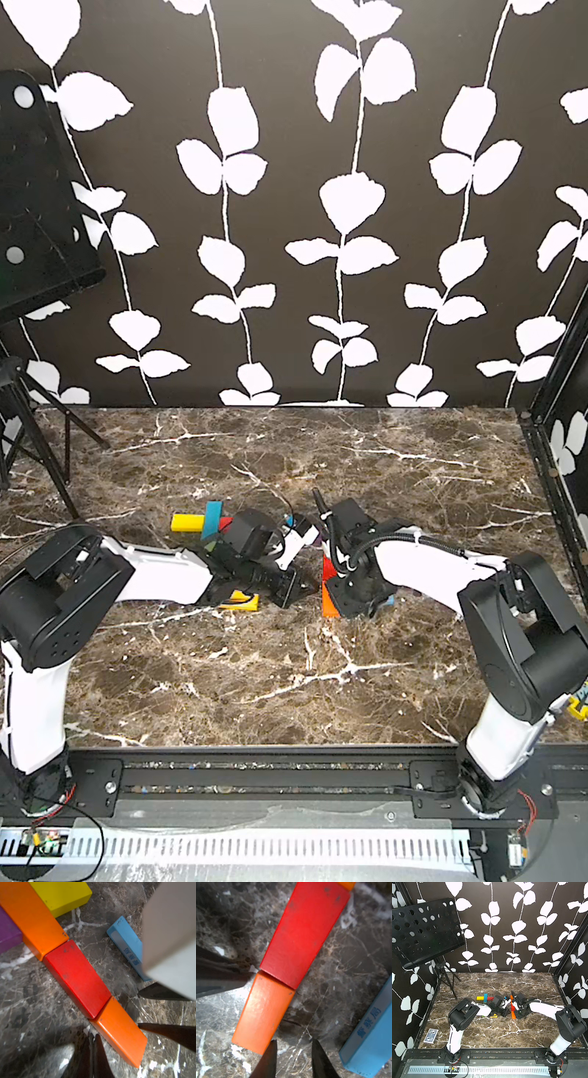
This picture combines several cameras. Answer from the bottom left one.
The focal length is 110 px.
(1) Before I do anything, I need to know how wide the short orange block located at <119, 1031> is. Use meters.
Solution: About 0.032 m, judging by the image.
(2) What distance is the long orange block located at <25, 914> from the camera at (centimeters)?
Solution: It's about 8.1 cm away.
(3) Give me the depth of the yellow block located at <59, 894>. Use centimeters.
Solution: Roughly 10.0 cm.
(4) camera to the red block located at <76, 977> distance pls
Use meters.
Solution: Roughly 0.091 m from the viewpoint.
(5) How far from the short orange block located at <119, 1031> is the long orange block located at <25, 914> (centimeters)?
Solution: The distance is about 11.7 cm.
